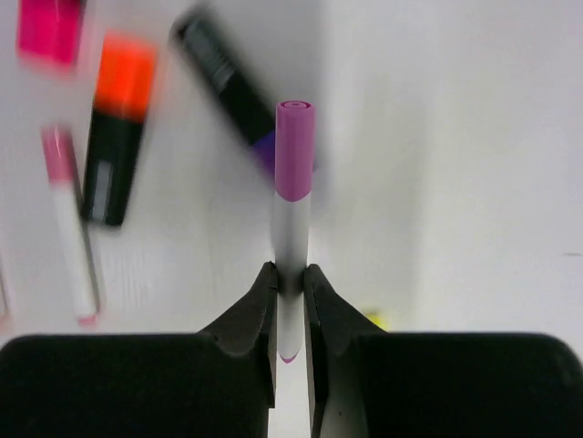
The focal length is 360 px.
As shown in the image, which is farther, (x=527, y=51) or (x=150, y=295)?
(x=150, y=295)

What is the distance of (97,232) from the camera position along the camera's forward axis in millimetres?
215

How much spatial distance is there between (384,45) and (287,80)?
0.181 ft

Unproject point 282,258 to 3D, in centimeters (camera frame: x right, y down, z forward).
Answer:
(-0.6, 1.4, 13.9)

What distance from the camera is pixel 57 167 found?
0.195 m

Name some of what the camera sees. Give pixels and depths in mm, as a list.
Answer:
- purple cap [293,182]: 120 mm
- pink-tipped pen [71,228]: 210 mm
- orange-capped highlighter [117,137]: 186 mm

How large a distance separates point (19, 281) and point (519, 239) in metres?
0.318

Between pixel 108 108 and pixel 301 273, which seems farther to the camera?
pixel 108 108

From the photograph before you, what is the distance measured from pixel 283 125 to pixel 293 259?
0.052 metres

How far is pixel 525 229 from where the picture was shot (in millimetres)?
225

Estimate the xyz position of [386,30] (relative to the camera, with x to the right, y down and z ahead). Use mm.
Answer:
(47, -102, 188)

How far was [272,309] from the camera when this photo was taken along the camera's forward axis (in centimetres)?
10.2

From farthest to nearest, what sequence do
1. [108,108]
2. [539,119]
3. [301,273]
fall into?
[539,119]
[108,108]
[301,273]

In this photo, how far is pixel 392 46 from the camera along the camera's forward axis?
190mm

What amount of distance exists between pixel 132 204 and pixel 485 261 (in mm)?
223

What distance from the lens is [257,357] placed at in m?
0.065

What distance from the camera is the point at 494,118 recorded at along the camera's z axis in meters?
0.203

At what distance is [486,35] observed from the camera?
0.624 feet
